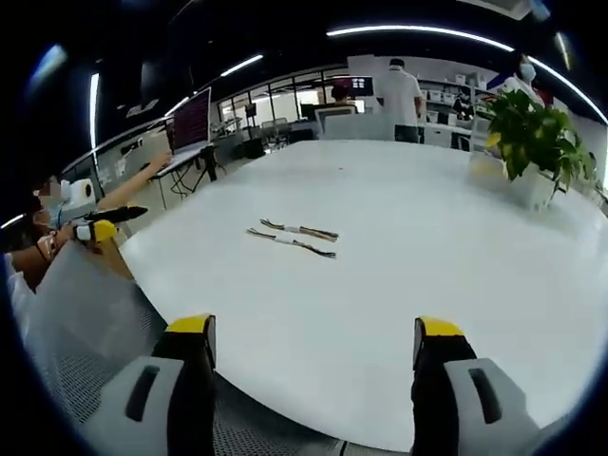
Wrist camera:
Quick one: depth of the laptop located at (190, 119), in millimetres? Number only.
656

camera to the table located at (427, 247) distance pls
Report lengths in millimetres. Number only.
264

depth from camera for point (452, 129)
Report lengths in millimetres. Number only.
2097

Work out how far point (244, 346) is from the camera's viewpoint. Report lengths in millimetres. Number only.
180

distance from point (306, 74) to the laptop located at (190, 119), in millimetres? Number only.
5056

How far into the scene is point (157, 121), counting from the camera, in millimetres? Number only.
3655

